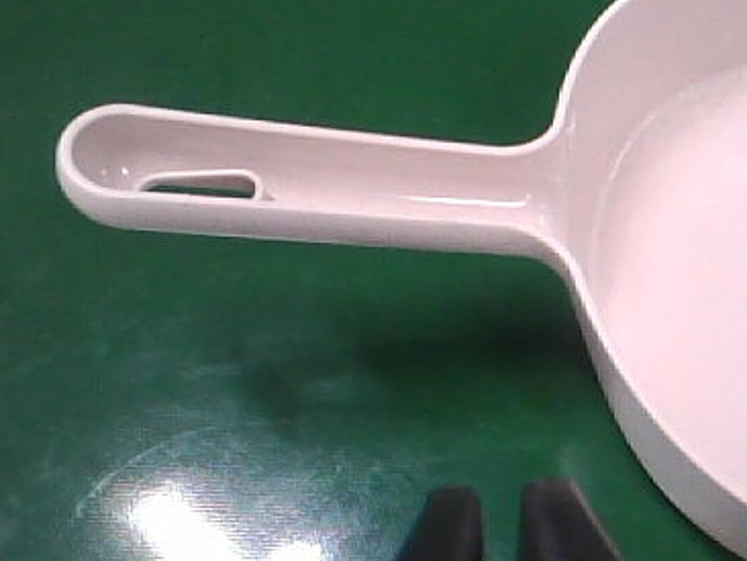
Measured against the claw, the handle lies left.
Only counting the approach direction, the handle is forward of the fingertip plane by 0.15 meters.
